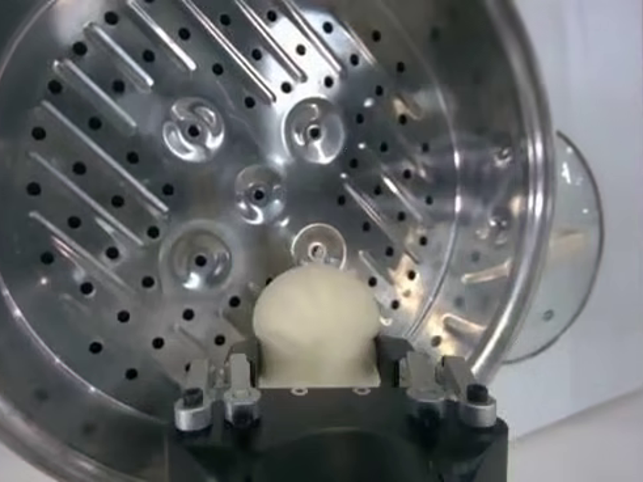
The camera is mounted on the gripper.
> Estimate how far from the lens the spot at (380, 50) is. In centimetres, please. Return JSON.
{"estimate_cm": 27.8}
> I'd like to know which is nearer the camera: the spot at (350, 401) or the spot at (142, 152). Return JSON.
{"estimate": "spot at (350, 401)"}
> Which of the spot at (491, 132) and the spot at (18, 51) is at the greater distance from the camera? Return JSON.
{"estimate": "spot at (491, 132)"}
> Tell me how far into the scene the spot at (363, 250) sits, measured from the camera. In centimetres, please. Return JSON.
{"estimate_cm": 28.5}
